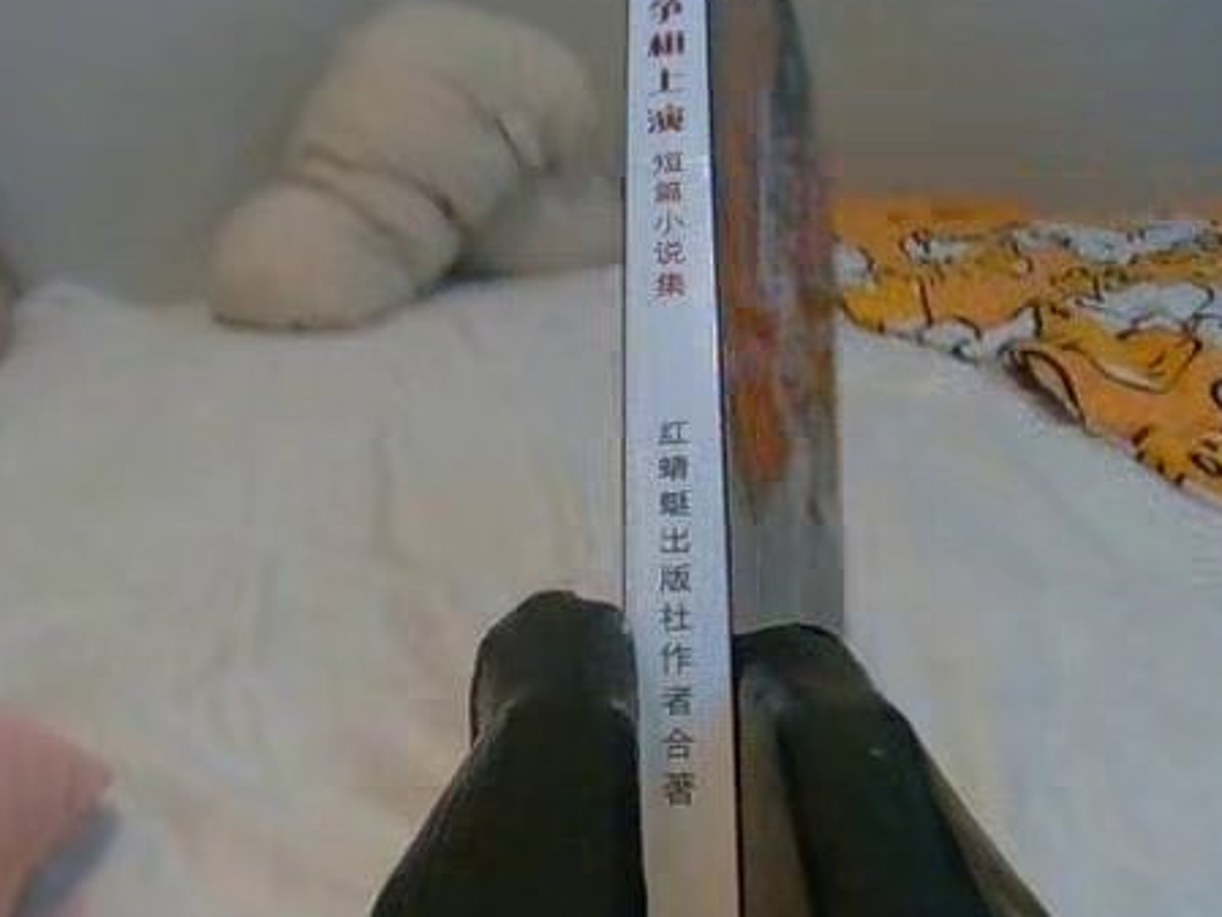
Question: What does the cream soft toy measure across?
a) 0.123 m
b) 0.239 m
Answer: b

Question: Report the depth value at the cream soft toy.
a) 2.591 m
b) 1.607 m
c) 4.179 m
d) 0.996 m
Answer: d

Question: Tell me how long the cream soft toy is, end to end.
a) 3.165 m
b) 1.498 m
c) 0.335 m
d) 0.709 m
Answer: c

